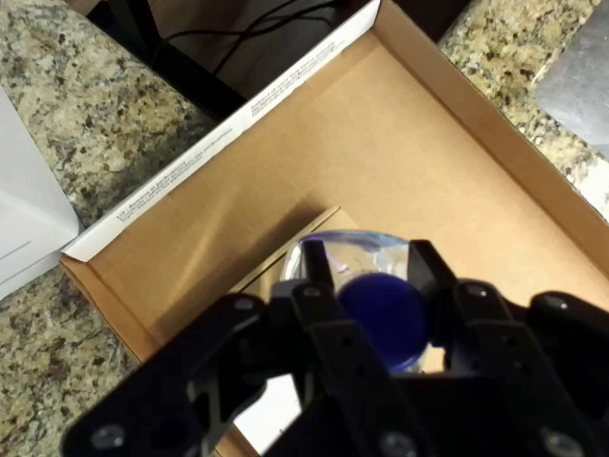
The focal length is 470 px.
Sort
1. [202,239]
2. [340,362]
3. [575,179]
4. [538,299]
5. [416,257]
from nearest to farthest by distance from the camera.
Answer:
[340,362] → [538,299] → [416,257] → [202,239] → [575,179]

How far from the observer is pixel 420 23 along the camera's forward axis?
4.295 ft

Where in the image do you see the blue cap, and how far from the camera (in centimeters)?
[385,320], 14.3 centimeters

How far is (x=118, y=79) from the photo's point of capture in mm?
377

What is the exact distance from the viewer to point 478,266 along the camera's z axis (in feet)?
1.258

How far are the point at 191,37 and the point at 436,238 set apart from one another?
107.1cm

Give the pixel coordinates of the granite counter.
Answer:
(24, 355)

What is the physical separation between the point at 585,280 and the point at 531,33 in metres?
0.227

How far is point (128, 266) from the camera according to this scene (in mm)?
351

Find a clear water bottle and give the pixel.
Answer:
(366,249)

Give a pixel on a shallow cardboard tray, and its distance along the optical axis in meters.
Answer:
(321,149), 0.386 meters

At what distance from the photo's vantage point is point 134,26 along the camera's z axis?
0.998m

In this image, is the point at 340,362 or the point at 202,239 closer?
the point at 340,362

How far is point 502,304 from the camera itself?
126mm

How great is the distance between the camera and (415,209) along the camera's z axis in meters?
0.386

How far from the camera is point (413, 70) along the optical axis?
0.405 meters

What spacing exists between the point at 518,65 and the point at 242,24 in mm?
994

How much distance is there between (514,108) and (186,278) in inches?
12.62

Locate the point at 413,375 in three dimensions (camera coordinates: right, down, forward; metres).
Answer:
(0.023, 0.031, 0.100)

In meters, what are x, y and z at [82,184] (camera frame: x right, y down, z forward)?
(-0.174, -0.035, 0.359)

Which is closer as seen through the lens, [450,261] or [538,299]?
[538,299]
